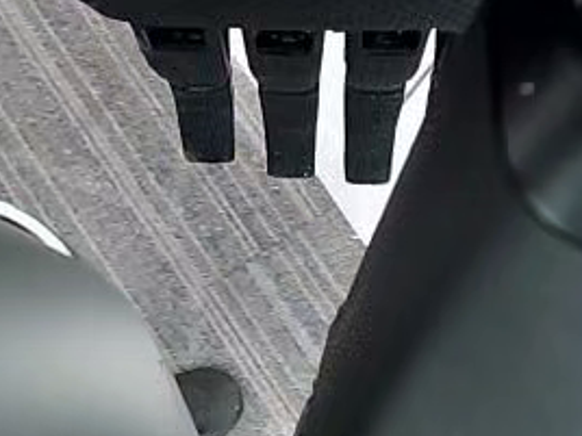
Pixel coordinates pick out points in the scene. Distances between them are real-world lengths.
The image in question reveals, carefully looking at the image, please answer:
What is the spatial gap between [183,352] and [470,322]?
0.547 metres

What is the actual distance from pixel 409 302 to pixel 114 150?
588mm

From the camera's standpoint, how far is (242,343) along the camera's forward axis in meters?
0.577

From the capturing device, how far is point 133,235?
58.9 cm

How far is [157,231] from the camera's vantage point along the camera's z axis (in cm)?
59.3

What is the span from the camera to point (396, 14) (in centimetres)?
7.2

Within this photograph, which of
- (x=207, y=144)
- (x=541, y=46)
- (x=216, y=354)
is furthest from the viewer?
(x=216, y=354)

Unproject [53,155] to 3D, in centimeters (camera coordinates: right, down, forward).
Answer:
(-21.2, -5.7, 59.8)

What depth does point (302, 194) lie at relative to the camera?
0.619m

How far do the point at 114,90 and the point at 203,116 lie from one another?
501mm

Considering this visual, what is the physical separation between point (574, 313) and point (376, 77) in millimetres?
85

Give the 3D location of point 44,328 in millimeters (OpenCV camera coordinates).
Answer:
(-35, 16, 97)

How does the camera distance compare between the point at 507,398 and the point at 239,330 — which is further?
the point at 239,330

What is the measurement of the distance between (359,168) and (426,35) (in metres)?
0.055

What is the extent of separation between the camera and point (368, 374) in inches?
1.99

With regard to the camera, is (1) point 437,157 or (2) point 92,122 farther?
(2) point 92,122

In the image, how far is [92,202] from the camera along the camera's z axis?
23.26 inches

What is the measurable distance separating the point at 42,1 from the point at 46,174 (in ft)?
0.571

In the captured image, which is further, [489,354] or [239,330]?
[239,330]

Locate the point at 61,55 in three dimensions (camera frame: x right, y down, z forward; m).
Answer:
(-0.212, -0.153, 0.622)

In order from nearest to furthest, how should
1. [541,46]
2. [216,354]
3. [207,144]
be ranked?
1. [541,46]
2. [207,144]
3. [216,354]

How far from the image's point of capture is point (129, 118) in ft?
2.019

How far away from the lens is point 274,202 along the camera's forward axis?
24.12 inches
